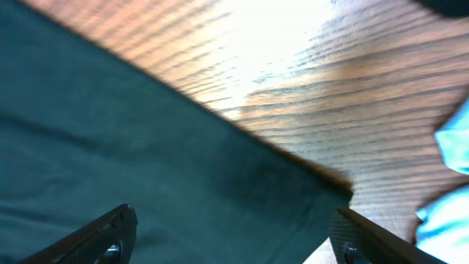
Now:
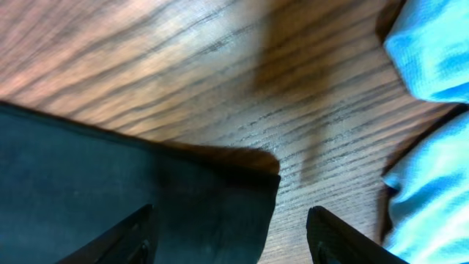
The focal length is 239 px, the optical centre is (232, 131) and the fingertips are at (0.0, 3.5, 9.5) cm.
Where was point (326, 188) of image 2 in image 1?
[376, 209]
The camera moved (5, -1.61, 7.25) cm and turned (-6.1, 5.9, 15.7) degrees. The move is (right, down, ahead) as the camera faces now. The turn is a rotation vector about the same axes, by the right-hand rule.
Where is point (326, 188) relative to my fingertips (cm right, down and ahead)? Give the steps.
In image 1: (376, 209)
Lens distortion: small
Corrected for the turn = (376, 209) rotated by (6.1, -5.9, -15.7) degrees = (353, 143)
Disparity in y = 143 - 188 = -45 px
Pixels from centre = 143 - 131 = 12 px
Depth = (focal length * move down - pixels from centre * move ahead) / disparity = (239 * (-1.61) - 12 * 7.25) / (-45) = (-384.79 - 87) / (-45) = -471.79 / (-45) = 10.5 cm
Right of the camera = (x - centre x) * depth / focal length = (326 - 232) * 10.5 / 239 = 4.1 cm
Down from the camera = (y - centre y) * depth / focal length = (188 - 131) * 10.5 / 239 = 2.5 cm
Offset = (right, down, depth) - fingertips = (4.1, 2.5, 10.5) - (0.0, 3.5, 9.5) = (4.1, -1.0, 1.0) cm
Would closing now pinch that exact spot? maybe
